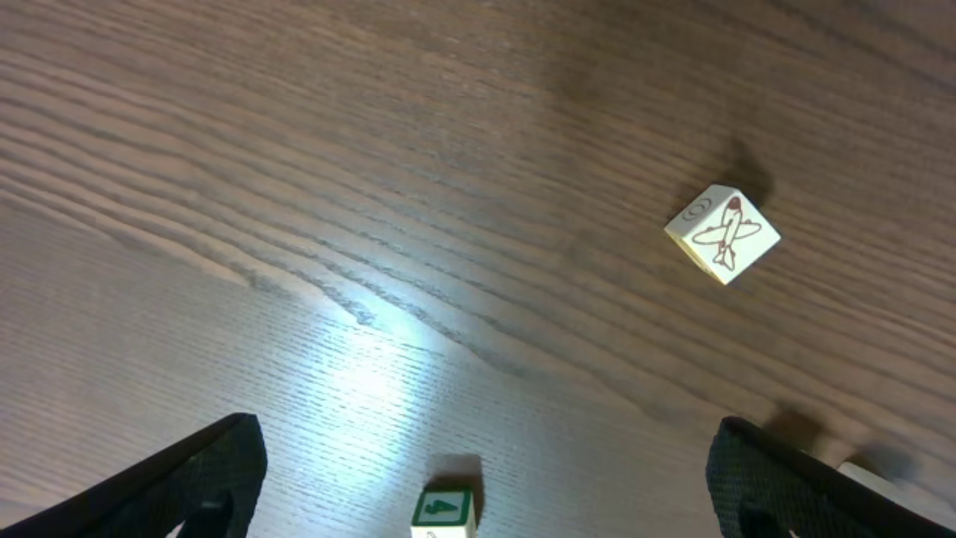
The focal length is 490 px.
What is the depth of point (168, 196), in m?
0.254
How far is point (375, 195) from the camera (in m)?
0.245
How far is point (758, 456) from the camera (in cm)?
7.9
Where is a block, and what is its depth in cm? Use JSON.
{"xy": [722, 230], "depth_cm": 20.5}
